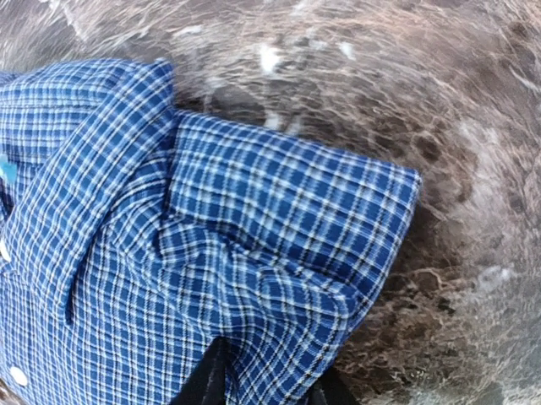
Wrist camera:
[request] Distance from camera to the spot at column 51, row 348 minus distance to the spot at column 464, row 329: what is it? Give it in centimetres. Reply in plain English.
[reply] It's 2.6 centimeters deeper.
[request] From the camera, how far is the shirt at column 254, row 219? Give it in centimetres. Reply in plain English.
[reply] Approximately 8.6 centimeters.
[request] Along the viewing direction, how far away is the spot at column 359, row 379? Give it in centimetres. Reply in plain English.
[reply] It's 9.2 centimeters away.
[request] Determine whether the spot at column 475, row 343 is positioned at a distance of less than 14 centimeters from the camera. Write 1 for yes and 0 for no.
[reply] 1
